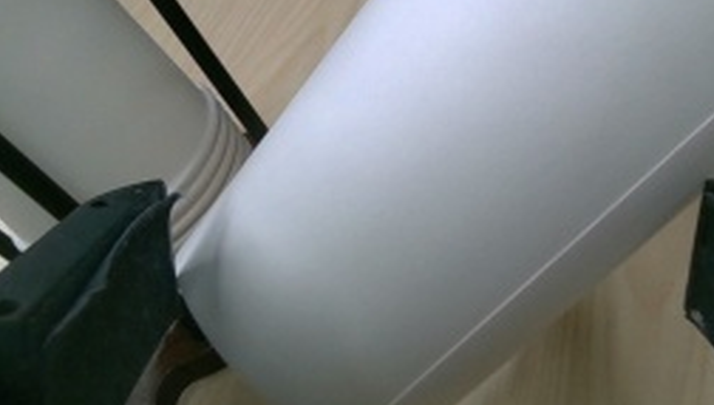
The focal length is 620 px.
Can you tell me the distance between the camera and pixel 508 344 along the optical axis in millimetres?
96

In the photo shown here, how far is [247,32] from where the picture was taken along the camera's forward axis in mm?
352

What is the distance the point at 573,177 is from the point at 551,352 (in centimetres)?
9.1

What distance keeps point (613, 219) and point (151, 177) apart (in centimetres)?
12.9

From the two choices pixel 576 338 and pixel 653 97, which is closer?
pixel 653 97

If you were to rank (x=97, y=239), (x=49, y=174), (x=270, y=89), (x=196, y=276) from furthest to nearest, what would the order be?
1. (x=270, y=89)
2. (x=49, y=174)
3. (x=196, y=276)
4. (x=97, y=239)

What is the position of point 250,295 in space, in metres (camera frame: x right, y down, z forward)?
(-0.017, 0.015, 0.098)

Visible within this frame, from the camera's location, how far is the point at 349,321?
0.09 metres

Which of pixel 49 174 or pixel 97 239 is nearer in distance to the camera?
pixel 97 239

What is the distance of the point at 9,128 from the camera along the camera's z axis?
0.15 m

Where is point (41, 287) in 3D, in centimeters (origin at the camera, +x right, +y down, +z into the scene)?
(-3.3, 0.9, 6.5)

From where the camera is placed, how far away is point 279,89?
29.7 centimetres

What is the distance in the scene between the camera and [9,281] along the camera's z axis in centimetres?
6.6

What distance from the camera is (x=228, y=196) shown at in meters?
0.11

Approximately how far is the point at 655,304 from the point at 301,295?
0.11 metres

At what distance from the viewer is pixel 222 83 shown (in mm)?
199

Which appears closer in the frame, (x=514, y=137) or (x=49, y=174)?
(x=514, y=137)

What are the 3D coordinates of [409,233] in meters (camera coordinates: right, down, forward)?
(0.008, 0.004, 0.088)

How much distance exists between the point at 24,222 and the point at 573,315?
0.497 ft

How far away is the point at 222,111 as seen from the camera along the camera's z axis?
203 mm

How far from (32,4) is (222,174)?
0.07 m

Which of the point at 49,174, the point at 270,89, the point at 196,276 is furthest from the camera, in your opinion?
the point at 270,89

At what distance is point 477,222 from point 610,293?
97mm
